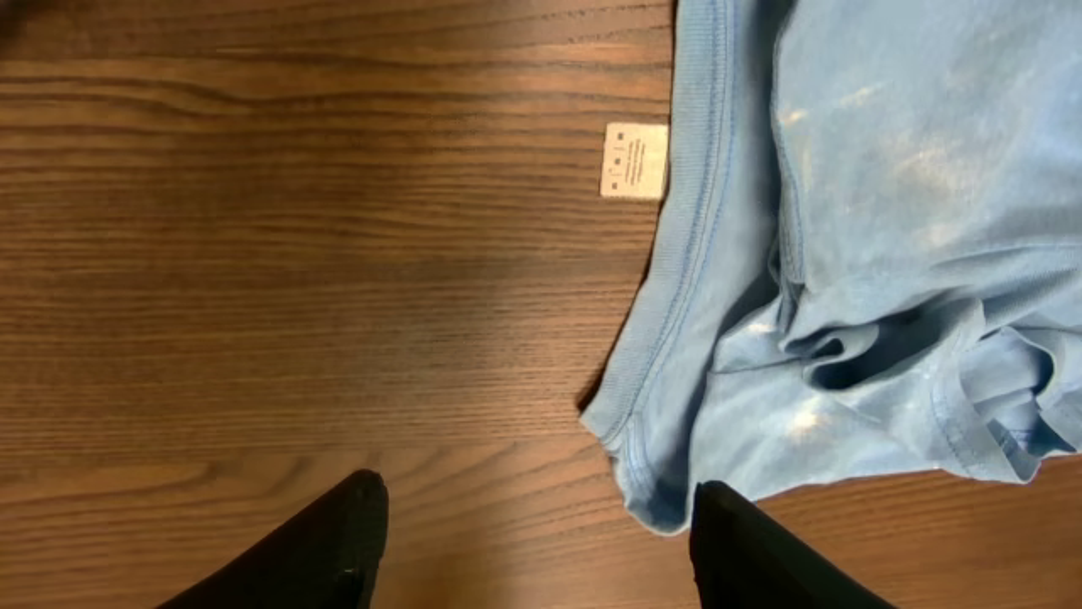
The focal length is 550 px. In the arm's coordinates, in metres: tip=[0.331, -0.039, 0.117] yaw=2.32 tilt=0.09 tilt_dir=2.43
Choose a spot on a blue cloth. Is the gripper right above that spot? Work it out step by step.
Blue cloth: pixel (851, 344)
Spot straight below the gripper: (511, 251)
Offset right in the image ≈ 0.142 m
Offset up in the image ≈ -0.042 m
Image right, in the arm's axes = (cos(yaw), sin(yaw)) = (cos(2.32), sin(2.32)) = (-0.681, 0.732)
Image up, in the arm's axes = (-sin(yaw), cos(yaw)) = (-0.732, -0.681)
Move = offset right * image right + offset up * image up = 0.142 * (-0.681, 0.732) + (-0.042) * (-0.732, -0.681) = (-0.066, 0.133) m
Target = tip + move = (0.331, -0.039) + (-0.066, 0.133) = (0.265, 0.094) m
Length of the move = sqrt((-0.066)^2 + 0.133^2) = 0.148 m
Lined up (within 0.02 m)? 0.148 >= 0.02, so no
